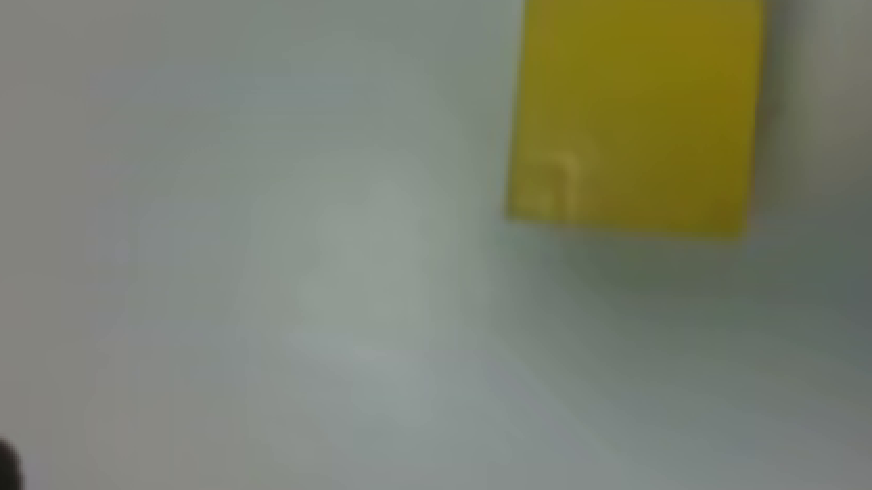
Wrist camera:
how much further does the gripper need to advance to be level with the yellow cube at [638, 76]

About 9.8 centimetres along the axis.

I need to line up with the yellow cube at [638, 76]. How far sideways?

Close to 2.5 centimetres to the right.

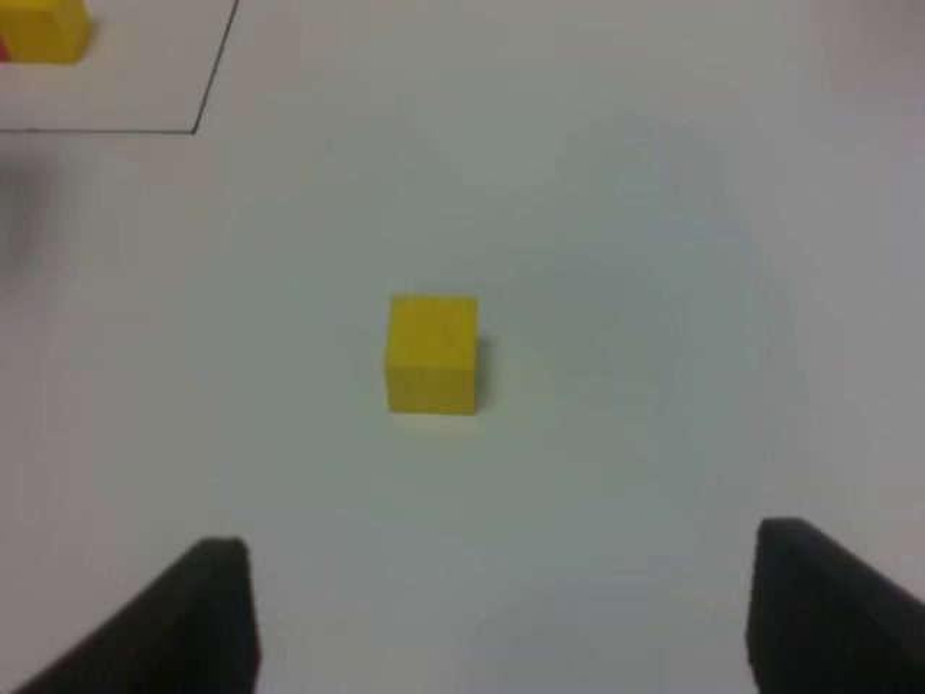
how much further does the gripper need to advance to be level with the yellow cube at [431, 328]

About 26.5 centimetres along the axis.

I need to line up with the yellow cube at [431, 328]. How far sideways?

Close to 1.0 centimetres to the left.

